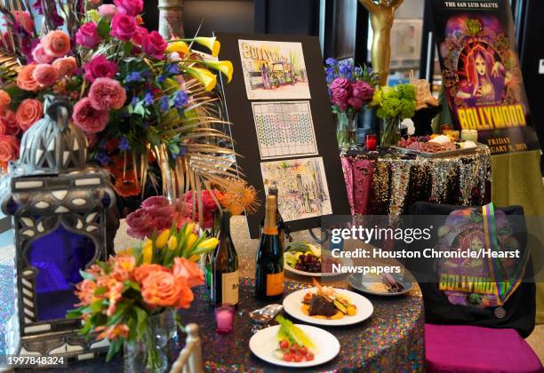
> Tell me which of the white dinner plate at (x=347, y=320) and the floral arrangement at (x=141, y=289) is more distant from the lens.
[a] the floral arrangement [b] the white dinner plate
[b] the white dinner plate
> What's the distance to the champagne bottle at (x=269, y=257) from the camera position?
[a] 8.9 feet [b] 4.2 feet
[a] 8.9 feet
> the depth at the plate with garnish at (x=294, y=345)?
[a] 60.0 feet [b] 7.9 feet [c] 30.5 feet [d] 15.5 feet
[b] 7.9 feet
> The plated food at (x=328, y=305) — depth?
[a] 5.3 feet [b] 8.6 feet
[b] 8.6 feet
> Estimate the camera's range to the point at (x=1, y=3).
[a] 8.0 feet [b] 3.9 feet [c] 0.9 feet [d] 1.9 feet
[a] 8.0 feet
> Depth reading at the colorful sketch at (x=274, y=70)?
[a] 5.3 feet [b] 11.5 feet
[b] 11.5 feet
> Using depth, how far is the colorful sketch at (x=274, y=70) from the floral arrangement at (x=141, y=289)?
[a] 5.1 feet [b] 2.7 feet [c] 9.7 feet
[a] 5.1 feet
